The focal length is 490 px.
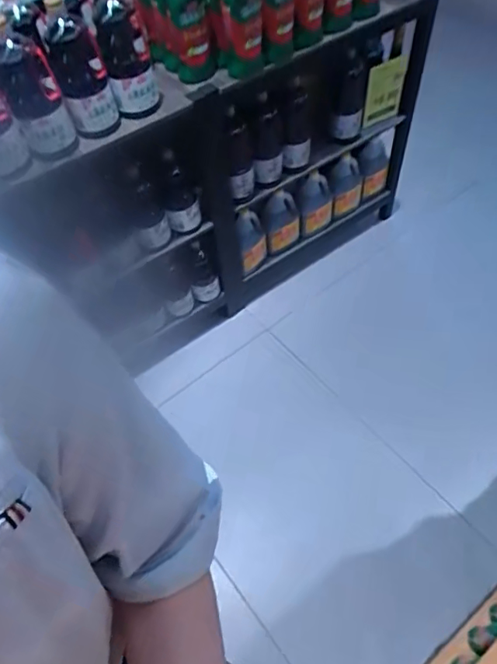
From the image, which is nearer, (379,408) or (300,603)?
(300,603)

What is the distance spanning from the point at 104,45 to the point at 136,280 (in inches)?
28.74

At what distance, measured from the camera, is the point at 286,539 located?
5.006 ft

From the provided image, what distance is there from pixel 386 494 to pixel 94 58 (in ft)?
4.549

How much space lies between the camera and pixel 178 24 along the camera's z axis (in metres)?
1.050

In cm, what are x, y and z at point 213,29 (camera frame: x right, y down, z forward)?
(-8.0, -69.5, 113.9)

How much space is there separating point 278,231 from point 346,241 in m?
0.472

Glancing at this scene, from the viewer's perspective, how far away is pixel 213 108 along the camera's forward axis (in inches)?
46.83

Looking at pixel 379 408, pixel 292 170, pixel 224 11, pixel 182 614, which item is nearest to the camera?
pixel 182 614

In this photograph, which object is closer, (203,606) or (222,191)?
(203,606)

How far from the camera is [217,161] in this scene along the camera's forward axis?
1312 millimetres

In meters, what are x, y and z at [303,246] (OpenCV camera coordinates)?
(0.201, -0.316, 1.818)

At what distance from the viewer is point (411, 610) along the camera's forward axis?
124.9 cm

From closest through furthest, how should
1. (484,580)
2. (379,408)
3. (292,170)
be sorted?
(484,580) → (292,170) → (379,408)

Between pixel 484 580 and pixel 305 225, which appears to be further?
pixel 305 225

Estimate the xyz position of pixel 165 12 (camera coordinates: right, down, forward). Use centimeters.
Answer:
(-18.0, -68.9, 106.6)

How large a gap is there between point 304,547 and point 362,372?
79.5cm

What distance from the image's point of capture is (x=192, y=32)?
106.5 cm

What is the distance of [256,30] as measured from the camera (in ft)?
3.501

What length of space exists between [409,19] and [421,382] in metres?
1.310

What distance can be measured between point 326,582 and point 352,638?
16.4 cm

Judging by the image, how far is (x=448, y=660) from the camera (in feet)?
3.639

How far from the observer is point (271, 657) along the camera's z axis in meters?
1.240
